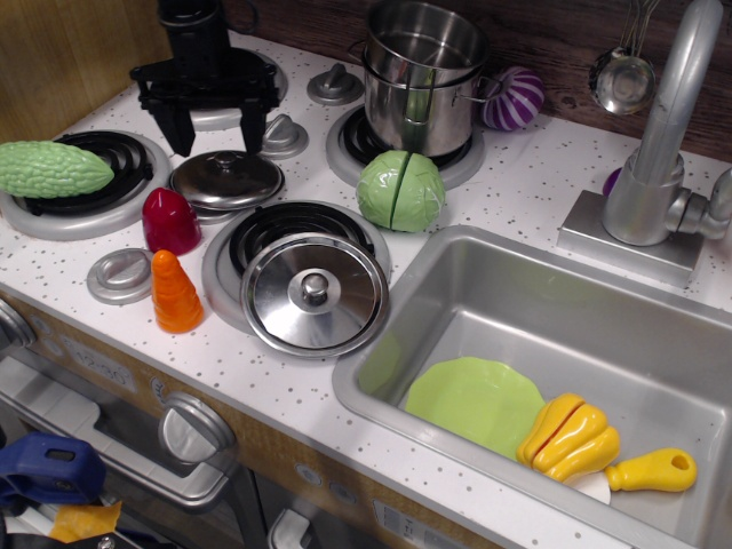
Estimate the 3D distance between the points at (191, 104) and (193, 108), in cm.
0.3
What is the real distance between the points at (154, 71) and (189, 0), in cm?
7.0
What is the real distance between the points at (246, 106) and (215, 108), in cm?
2.8
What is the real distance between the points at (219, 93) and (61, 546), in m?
0.334
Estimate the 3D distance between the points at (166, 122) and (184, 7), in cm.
9.1
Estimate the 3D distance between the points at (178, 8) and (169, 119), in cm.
8.5
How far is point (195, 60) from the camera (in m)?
0.466
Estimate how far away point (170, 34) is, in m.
0.454
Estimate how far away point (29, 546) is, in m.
0.257
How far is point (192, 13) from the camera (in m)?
0.442
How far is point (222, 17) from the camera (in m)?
0.482
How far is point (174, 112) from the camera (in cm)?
50.2
